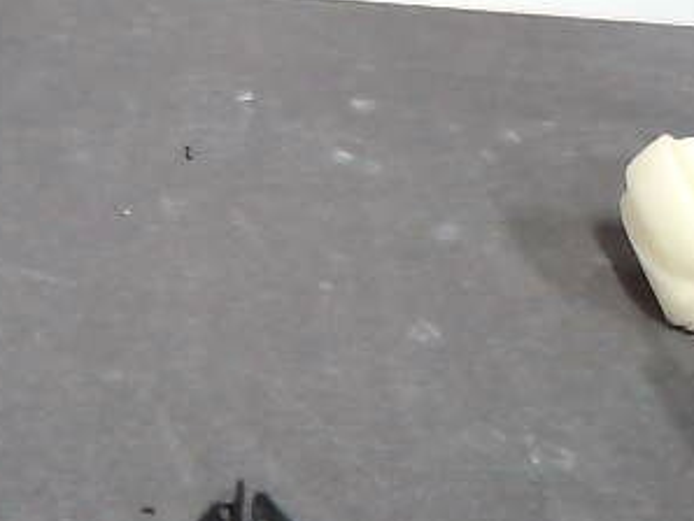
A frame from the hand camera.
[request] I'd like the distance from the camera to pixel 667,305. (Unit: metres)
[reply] 0.420
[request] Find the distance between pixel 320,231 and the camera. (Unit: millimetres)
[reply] 452
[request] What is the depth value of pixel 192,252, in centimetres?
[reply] 42.0
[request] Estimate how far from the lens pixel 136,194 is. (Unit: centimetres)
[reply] 45.9
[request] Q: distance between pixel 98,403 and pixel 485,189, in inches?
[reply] 9.6
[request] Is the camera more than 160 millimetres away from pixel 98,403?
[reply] Yes.
